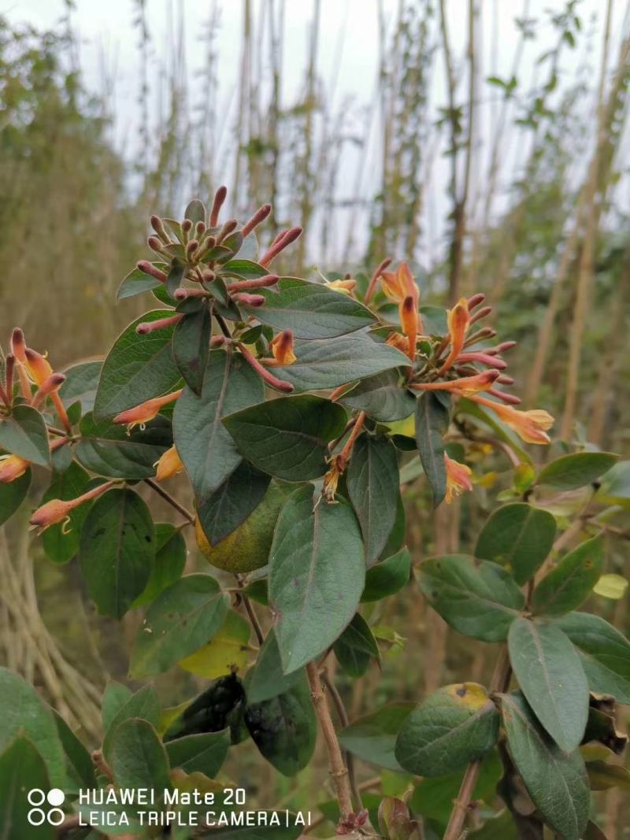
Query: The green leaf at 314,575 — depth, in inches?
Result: 12.2 in
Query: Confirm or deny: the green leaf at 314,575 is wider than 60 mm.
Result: no
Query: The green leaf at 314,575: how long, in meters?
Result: 0.051 m
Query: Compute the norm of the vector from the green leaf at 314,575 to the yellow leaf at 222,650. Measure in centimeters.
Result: 10.7 cm
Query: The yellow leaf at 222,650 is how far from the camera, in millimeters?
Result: 403 mm
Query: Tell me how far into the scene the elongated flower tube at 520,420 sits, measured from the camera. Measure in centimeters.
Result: 37.2 cm
